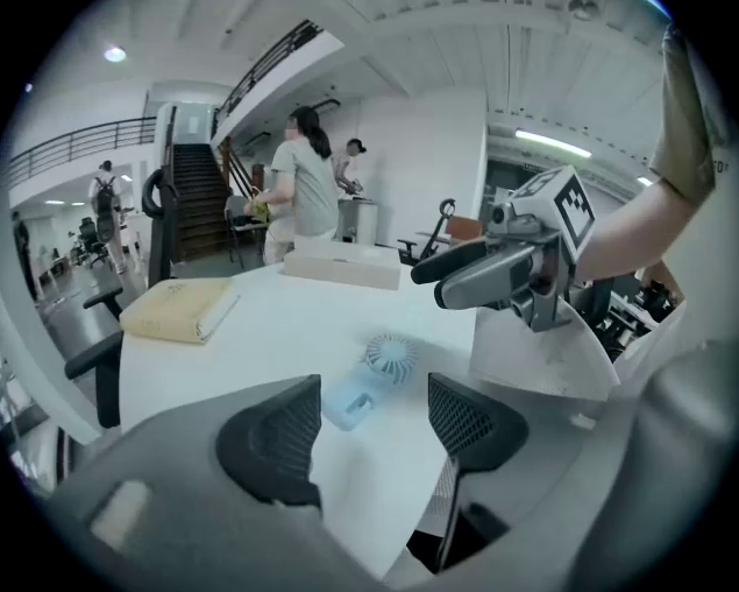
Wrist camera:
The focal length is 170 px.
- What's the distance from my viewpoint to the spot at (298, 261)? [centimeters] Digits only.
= 45.5
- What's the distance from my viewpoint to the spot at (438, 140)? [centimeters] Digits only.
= 174.6
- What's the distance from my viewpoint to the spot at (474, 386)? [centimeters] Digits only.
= 7.1
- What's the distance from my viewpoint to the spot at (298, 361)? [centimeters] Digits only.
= 23.3
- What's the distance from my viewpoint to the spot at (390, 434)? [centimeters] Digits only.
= 16.1
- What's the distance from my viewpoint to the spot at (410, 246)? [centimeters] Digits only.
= 203.8
